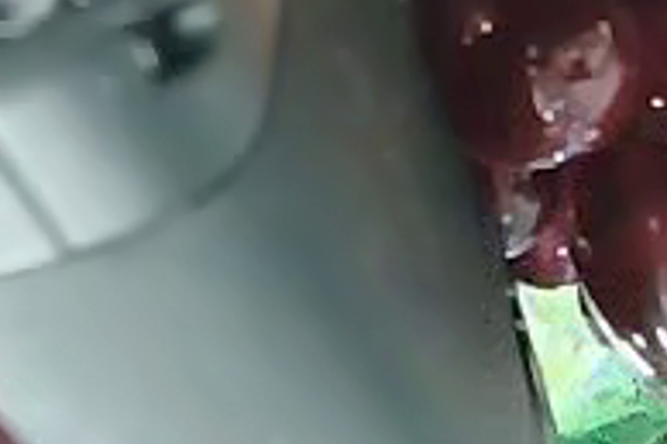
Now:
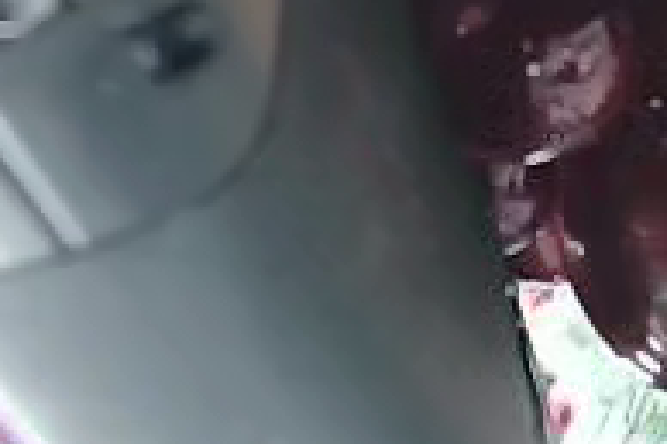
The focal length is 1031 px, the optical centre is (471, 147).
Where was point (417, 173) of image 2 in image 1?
on the gripper
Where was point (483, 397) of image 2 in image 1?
on the gripper
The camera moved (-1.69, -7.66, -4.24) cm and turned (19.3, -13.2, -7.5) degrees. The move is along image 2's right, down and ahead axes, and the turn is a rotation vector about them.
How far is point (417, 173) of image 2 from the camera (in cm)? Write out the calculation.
In image 1: it moves with the camera, so can't triangulate
Depth by eye ≈ 7.6 cm
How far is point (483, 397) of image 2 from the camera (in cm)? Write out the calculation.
In image 1: it moves with the camera, so can't triangulate
Depth by eye ≈ 8.4 cm
